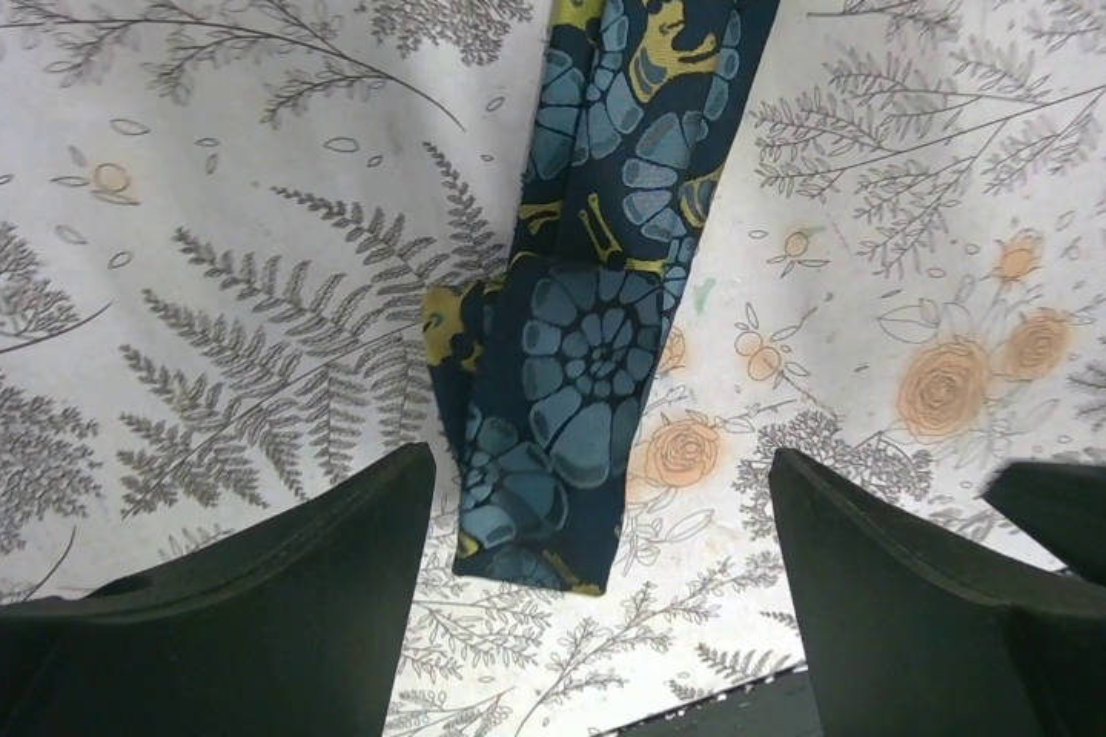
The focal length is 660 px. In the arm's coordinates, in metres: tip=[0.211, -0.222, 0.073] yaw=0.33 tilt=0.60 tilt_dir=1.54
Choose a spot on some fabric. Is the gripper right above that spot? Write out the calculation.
Fabric: at (546, 337)
Going straight down, the gripper lands at: (600, 449)
Gap right in the image ≈ -0.011 m
Gap up in the image ≈ 0.025 m
Image right, in the arm's axes = (cos(yaw), sin(yaw)) = (cos(0.33), sin(0.33)) = (0.946, 0.324)
Image up, in the arm's axes = (-sin(yaw), cos(yaw)) = (-0.324, 0.946)
Move = gap right × image right + gap up × image up = -0.011 × (0.946, 0.324) + 0.025 × (-0.324, 0.946) = (-0.019, 0.020) m
Target = tip + move = (0.211, -0.222) + (-0.019, 0.020) = (0.192, -0.202) m
Length of the move = √((-0.019)² + 0.020²) = 0.028 m
Lined up (within 0.02 m)? 0.028 ≥ 0.02, so no
